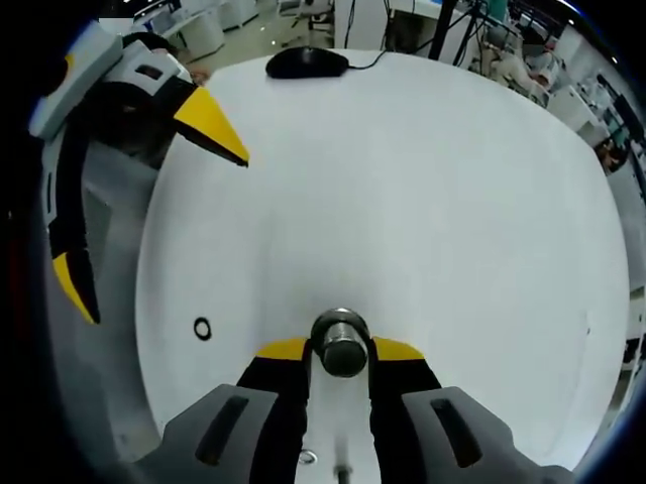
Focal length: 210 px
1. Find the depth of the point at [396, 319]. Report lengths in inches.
Estimated at 5.5 in.
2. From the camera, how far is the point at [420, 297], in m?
Its depth is about 0.143 m.
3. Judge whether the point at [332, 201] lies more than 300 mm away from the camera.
no
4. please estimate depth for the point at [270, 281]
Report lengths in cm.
14.9 cm or so.
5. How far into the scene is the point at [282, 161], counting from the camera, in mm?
The depth is 175 mm.
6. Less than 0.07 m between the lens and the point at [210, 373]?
no
